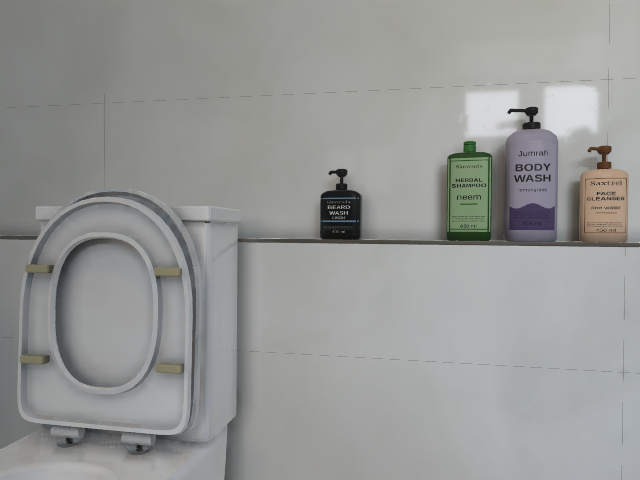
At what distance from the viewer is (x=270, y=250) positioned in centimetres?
112.2

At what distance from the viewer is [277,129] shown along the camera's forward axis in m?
1.224

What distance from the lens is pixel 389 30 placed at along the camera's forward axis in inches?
46.01

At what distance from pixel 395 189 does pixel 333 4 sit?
0.463 m

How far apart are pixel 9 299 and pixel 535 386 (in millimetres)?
1237

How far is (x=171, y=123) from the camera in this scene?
1.278m

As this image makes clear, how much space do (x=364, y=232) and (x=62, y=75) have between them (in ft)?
2.964

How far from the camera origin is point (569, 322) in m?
1.002

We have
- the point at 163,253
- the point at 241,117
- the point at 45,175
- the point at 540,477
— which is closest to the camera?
the point at 163,253

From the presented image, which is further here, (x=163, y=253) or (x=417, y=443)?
(x=417, y=443)

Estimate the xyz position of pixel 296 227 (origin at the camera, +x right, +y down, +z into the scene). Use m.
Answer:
(-0.057, -0.030, 1.217)

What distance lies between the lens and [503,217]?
3.686ft

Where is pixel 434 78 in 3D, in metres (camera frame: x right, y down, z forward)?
(0.261, -0.368, 1.150)

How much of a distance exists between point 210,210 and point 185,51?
529mm

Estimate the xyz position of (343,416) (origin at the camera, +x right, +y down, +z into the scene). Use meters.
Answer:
(0.051, 0.382, 1.093)

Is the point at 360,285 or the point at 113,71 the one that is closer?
the point at 360,285

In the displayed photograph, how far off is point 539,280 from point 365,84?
0.581 m

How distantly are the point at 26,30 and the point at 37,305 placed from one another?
0.816m

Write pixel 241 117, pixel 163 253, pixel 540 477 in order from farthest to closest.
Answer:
pixel 241 117
pixel 540 477
pixel 163 253

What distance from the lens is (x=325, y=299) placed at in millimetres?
1099

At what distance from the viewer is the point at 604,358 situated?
0.990 metres

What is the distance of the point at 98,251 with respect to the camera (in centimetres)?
99.9

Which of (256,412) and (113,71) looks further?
(113,71)
